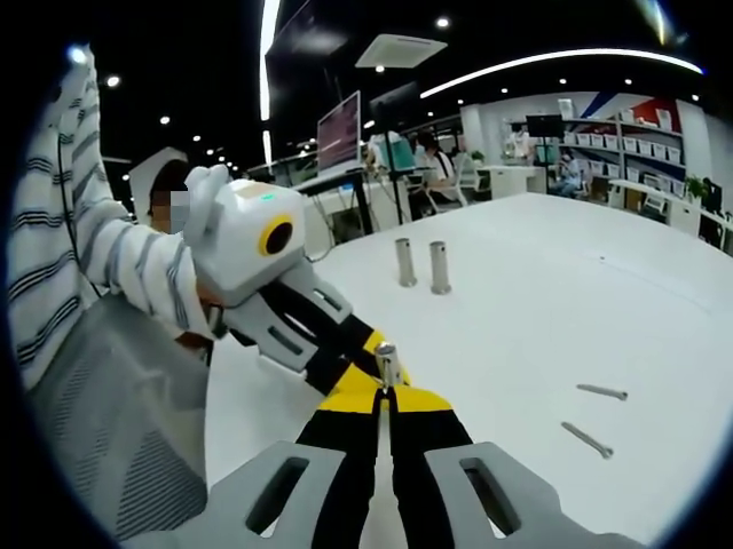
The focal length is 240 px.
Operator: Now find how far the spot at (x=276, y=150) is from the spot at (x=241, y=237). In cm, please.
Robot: Around 561.3 centimetres
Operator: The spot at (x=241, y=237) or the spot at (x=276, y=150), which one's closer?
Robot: The spot at (x=241, y=237)
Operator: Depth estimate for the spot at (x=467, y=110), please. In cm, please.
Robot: Around 449.9 centimetres
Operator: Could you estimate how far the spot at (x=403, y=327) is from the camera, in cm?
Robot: Around 25.6 centimetres
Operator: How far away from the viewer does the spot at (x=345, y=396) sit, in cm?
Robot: Around 9.8 centimetres
